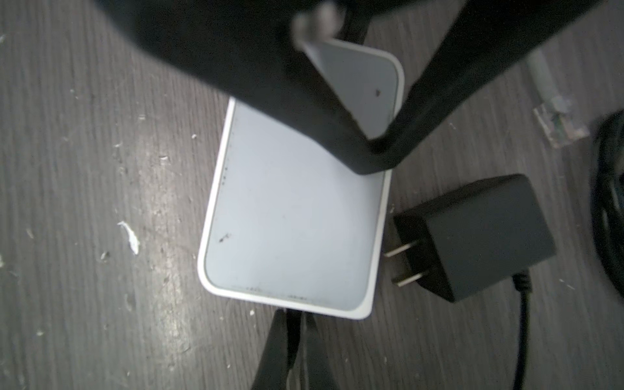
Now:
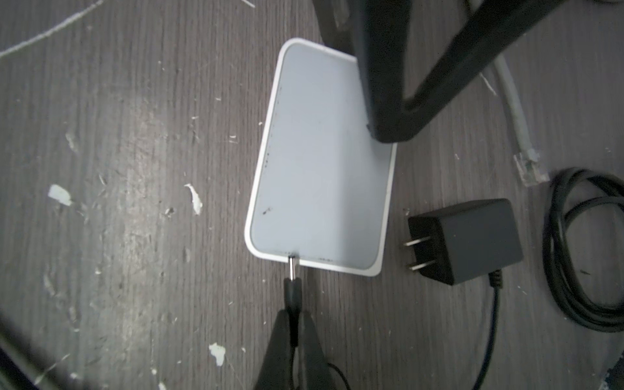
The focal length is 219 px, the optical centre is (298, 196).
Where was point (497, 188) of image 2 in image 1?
[515, 155]
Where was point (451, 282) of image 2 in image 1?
[452, 298]
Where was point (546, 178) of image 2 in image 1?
[584, 133]
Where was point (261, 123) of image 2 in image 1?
[195, 135]
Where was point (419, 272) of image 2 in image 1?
[417, 283]
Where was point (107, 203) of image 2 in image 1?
[39, 258]
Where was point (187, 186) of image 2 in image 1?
[121, 224]
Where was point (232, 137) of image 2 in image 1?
[163, 159]
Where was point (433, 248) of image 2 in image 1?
[425, 255]
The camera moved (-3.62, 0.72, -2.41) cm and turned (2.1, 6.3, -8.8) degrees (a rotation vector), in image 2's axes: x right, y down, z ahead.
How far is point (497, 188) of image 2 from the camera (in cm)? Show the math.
In image 1: (515, 155)
Lens distortion: small
Without the rotation = (515, 155) rotated by (-2.1, -6.3, 8.8) degrees = (474, 195)
Parallax in x = 474 - 497 = -23 px
Pixels from centre = 474 - 298 = 176 px
Depth = (focal length · move right - pixels from centre · move ahead) / parallax = (219 · (-3.62) - 176 · (-2.41)) / (-23) = (-792.78 - (-424.16)) / (-23) = -368.62 / (-23) = 16.0 cm
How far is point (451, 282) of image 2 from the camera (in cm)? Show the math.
In image 1: (452, 298)
Lens distortion: small, but non-square pixels can throw off triangulation
Depth ≈ 11.5 cm
